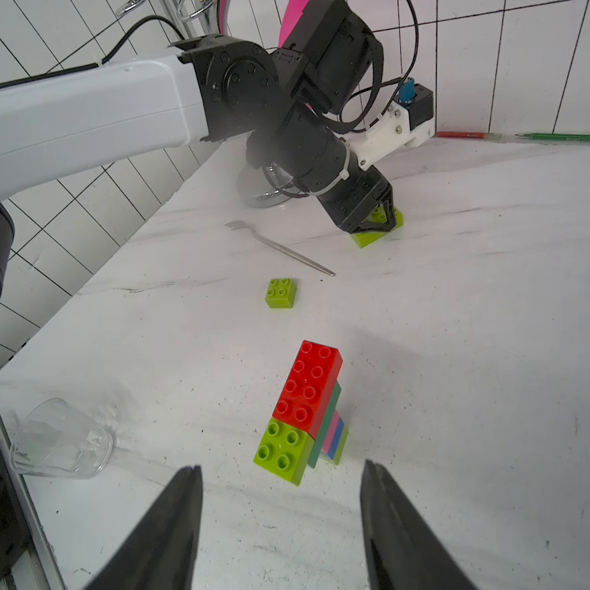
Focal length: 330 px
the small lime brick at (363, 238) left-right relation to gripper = Right.
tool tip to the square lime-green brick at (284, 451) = 14.3 centimeters.
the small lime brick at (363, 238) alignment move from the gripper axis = 10.5 centimeters right and 4.3 centimeters down.
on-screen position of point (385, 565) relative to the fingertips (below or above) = Below.
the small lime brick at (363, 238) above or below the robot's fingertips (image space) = Above.
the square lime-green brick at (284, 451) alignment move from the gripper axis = 0.2 centimeters right and 10.5 centimeters down.
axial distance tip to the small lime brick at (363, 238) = 35.5 centimeters.
